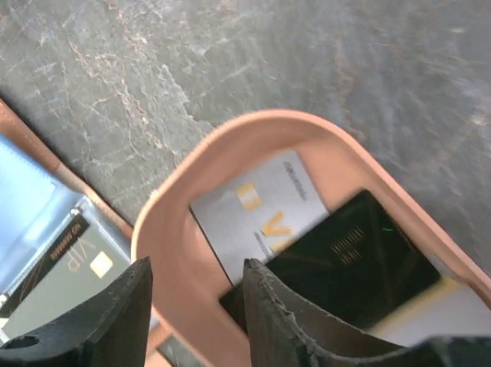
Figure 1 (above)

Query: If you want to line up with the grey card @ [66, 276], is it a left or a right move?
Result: left
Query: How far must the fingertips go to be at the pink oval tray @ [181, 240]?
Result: 4.3 cm
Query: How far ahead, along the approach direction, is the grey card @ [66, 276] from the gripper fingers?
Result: 2.4 cm
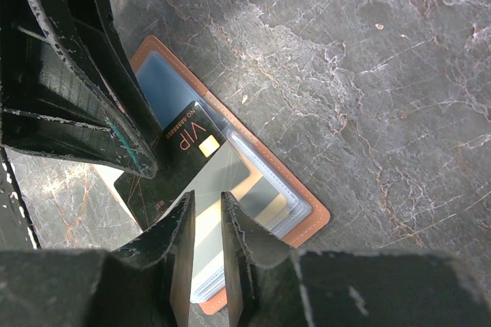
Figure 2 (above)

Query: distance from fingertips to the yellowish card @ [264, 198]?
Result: 3.5 cm
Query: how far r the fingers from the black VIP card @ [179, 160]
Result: 3.9 cm
